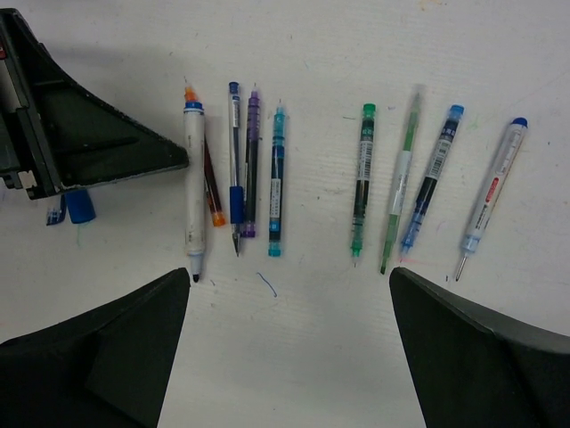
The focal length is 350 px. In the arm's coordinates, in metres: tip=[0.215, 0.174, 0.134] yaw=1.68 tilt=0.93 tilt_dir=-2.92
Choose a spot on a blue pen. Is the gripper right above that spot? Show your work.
Blue pen: pixel (442, 149)
Spot straight below the gripper: (313, 250)
Error right in the image: about 0.096 m
Error up in the image: about 0.075 m
Image right, in the arm's axes = (cos(yaw), sin(yaw)) = (cos(1.68), sin(1.68)) = (-0.109, 0.994)
Image up, in the arm's axes = (-sin(yaw), cos(yaw)) = (-0.994, -0.109)
Move = error right * image right + error up * image up = 0.096 * (-0.109, 0.994) + 0.075 * (-0.994, -0.109) = (-0.085, 0.087) m
Target = tip + move = (0.215, 0.174) + (-0.085, 0.087) = (0.130, 0.261) m
Length of the move = sqrt((-0.085)^2 + 0.087^2) = 0.122 m
Lined up (within 0.02 m)? 0.122 >= 0.02, so no
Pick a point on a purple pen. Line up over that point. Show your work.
Purple pen: pixel (250, 201)
Spot straight below the gripper: (313, 250)
Error right in the image: about -0.047 m
Error up in the image: about 0.037 m
Image right, in the arm's axes = (cos(yaw), sin(yaw)) = (cos(1.68), sin(1.68)) = (-0.109, 0.994)
Image up, in the arm's axes = (-sin(yaw), cos(yaw)) = (-0.994, -0.109)
Move = error right * image right + error up * image up = -0.047 * (-0.109, 0.994) + 0.037 * (-0.994, -0.109) = (-0.032, -0.051) m
Target = tip + move = (0.215, 0.174) + (-0.032, -0.051) = (0.183, 0.123) m
Length of the move = sqrt((-0.032)^2 + (-0.051)^2) = 0.060 m
Lined up before moving (within 0.02 m)? 0.060 >= 0.02, so no
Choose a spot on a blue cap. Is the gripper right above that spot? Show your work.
Blue cap: pixel (519, 120)
Spot straight below the gripper: (313, 250)
Error right in the image: about 0.150 m
Error up in the image: about 0.094 m
Image right, in the arm's axes = (cos(yaw), sin(yaw)) = (cos(1.68), sin(1.68)) = (-0.109, 0.994)
Image up, in the arm's axes = (-sin(yaw), cos(yaw)) = (-0.994, -0.109)
Move = error right * image right + error up * image up = 0.150 * (-0.109, 0.994) + 0.094 * (-0.994, -0.109) = (-0.110, 0.139) m
Target = tip + move = (0.215, 0.174) + (-0.110, 0.139) = (0.105, 0.313) m
Length of the move = sqrt((-0.110)^2 + 0.139^2) = 0.177 m
Lined up (within 0.02 m)? 0.177 >= 0.02, so no
